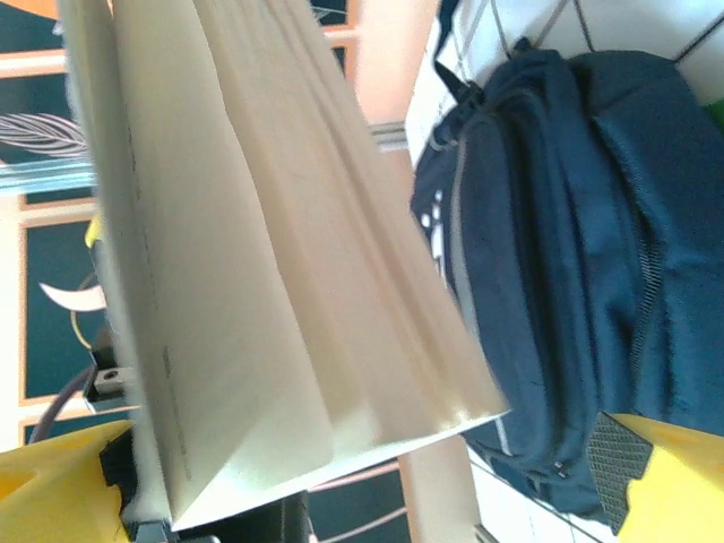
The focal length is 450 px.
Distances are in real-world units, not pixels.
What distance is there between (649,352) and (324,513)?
0.684 m

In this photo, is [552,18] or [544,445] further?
[552,18]

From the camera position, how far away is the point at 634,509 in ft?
0.257

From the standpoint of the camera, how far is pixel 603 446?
0.286 feet

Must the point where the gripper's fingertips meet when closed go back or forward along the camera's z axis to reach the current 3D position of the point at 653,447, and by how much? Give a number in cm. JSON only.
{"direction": "back", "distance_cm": 2.0}

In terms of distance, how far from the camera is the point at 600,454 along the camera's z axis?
88mm

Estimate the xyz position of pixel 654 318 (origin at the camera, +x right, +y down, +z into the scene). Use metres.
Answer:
(0.119, 0.017, 0.181)

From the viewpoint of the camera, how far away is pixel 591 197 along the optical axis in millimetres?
204

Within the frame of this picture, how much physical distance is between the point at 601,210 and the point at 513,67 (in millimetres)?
154

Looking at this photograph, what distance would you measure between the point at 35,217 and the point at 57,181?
0.251ft

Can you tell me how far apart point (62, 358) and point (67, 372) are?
0.027 m

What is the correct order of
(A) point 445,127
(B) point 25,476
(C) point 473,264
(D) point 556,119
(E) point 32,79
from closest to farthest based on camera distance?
1. (B) point 25,476
2. (D) point 556,119
3. (C) point 473,264
4. (A) point 445,127
5. (E) point 32,79

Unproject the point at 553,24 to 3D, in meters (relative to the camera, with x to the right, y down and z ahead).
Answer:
(0.143, -0.188, 0.330)

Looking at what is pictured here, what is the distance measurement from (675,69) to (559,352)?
14.8cm

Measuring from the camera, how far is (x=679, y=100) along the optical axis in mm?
189

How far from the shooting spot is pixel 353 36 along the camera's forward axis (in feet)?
2.052

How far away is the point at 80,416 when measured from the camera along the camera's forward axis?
745mm

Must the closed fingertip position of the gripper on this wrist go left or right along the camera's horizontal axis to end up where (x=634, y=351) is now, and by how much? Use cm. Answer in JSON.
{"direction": "right", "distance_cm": 11.5}

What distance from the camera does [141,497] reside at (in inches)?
3.47

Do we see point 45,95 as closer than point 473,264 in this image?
No

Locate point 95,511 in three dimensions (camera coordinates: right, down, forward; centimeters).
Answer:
(-4.4, 3.9, 7.4)

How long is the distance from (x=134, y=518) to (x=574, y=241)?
21.5 centimetres

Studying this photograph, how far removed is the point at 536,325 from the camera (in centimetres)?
24.8

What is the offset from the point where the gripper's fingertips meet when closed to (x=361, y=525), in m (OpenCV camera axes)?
(-0.002, 0.378, 0.642)

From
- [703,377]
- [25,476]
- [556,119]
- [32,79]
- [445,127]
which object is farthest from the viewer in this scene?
[32,79]

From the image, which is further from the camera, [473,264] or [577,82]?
[473,264]

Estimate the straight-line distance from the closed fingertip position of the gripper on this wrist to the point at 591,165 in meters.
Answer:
0.175
